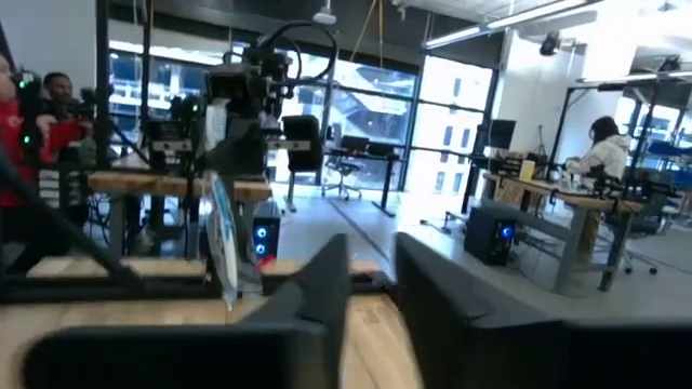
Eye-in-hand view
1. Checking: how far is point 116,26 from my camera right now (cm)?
340.8 cm
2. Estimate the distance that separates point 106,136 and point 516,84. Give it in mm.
4944 mm
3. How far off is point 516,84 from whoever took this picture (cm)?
491.2 cm
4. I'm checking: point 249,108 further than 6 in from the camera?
yes
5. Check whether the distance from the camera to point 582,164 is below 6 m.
yes
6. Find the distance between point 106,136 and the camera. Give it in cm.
177.7 cm
